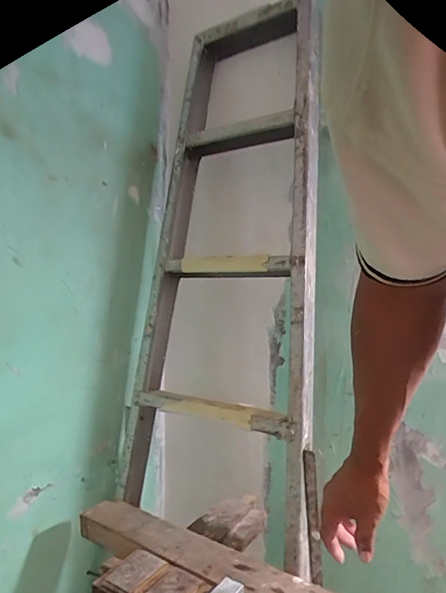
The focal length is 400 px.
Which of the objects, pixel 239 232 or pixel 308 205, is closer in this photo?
pixel 308 205

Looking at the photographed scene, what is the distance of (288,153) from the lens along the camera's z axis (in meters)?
1.158

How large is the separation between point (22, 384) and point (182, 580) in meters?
0.560

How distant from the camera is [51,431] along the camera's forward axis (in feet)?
3.228

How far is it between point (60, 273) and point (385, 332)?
830 millimetres

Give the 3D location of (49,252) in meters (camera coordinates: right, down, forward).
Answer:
(-0.421, -0.108, 0.964)

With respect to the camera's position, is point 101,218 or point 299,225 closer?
point 299,225

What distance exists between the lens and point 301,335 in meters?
0.829

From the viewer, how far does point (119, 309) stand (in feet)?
3.977

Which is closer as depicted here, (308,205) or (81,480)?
(308,205)

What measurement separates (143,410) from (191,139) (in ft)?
2.431

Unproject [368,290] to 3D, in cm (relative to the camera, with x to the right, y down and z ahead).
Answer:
(15.5, -0.6, 42.8)

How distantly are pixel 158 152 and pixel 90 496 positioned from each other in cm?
98.7

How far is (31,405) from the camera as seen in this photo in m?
0.957

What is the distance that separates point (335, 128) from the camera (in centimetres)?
108.0

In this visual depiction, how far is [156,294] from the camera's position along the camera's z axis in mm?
1045

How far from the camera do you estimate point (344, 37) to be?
1105mm

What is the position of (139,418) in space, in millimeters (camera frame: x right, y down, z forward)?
(-217, 317, 1033)

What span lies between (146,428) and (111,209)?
1.950 ft

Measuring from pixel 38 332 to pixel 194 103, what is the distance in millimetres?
749

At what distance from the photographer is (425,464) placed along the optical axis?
2.984 ft
